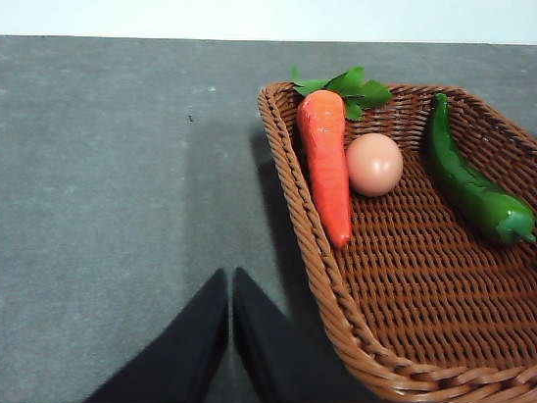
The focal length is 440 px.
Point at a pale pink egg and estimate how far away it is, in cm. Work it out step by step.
Position in the image: (374, 157)
Opposite edges: (347, 165), (402, 165)
Size in the image = 402 - 347 = 55 px
Actual size ≈ 4.0 cm
Distance = focal length × actual size / size in the image = 440 × 4.0 / 55 = 32.0 cm
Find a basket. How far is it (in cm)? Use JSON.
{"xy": [429, 307], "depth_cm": 25.7}
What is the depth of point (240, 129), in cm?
45.6
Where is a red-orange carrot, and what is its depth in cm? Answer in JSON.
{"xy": [322, 109], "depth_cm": 35.0}
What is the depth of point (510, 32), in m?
0.758
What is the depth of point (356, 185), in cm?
33.2
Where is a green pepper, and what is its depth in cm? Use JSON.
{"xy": [503, 217], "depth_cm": 28.1}
